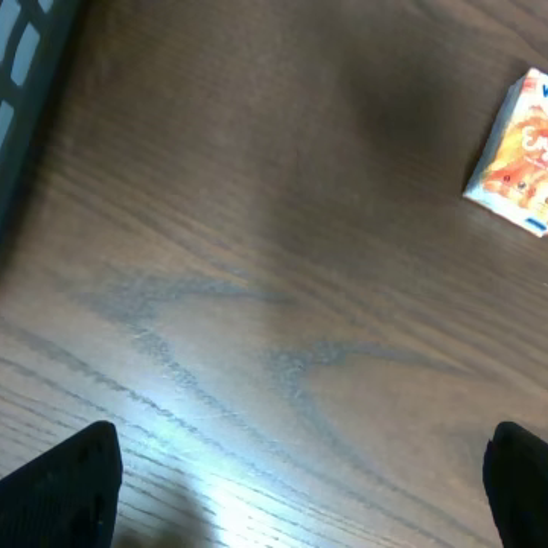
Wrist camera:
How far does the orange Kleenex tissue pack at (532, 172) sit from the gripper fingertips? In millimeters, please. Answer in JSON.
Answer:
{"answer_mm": 213}
